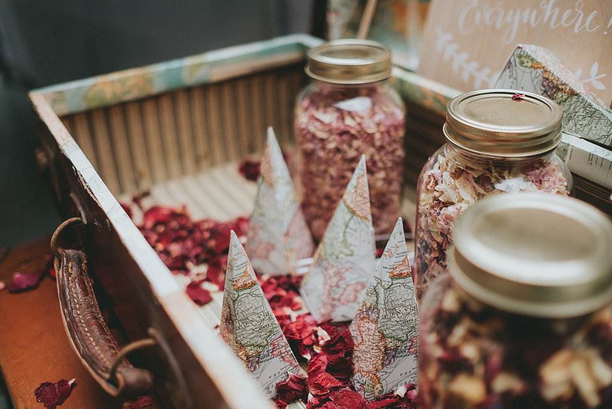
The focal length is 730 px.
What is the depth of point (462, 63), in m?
0.64
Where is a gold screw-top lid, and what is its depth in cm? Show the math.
Location: (504, 122)
Opposite edges: (447, 120), (560, 125)
Size in pixels = sqrt((560 - 447)^2 + (125 - 120)^2) = 113 px
Physical size: about 7.3 cm
Distance = focal length * physical size / size in pixels = 730 * 7.3 / 113 = 47.2 cm
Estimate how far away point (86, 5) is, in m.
0.73
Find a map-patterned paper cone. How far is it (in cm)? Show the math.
Location: (387, 325)
Opposite edges: (377, 396), (400, 218)
Size in pixels = sqrt((400 - 377)^2 + (396 - 218)^2) = 179 px
Physical size: about 12.0 cm
Distance = focal length * physical size / size in pixels = 730 * 12.0 / 179 = 48.9 cm
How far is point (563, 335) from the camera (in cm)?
35.9
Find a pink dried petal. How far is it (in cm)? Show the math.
Location: (323, 384)
Opposite edges: (308, 386), (343, 382)
Size in pixels = sqrt((343 - 308)^2 + (386 - 382)^2) = 35 px
Physical size: about 2.5 cm
Distance = focal length * physical size / size in pixels = 730 * 2.5 / 35 = 52.1 cm
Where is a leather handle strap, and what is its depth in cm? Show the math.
Location: (94, 325)
Opposite edges: (52, 236), (128, 395)
Size in pixels = sqrt((128 - 52)^2 + (395 - 236)^2) = 176 px
Physical size: about 11.5 cm
Distance = focal length * physical size / size in pixels = 730 * 11.5 / 176 = 47.7 cm
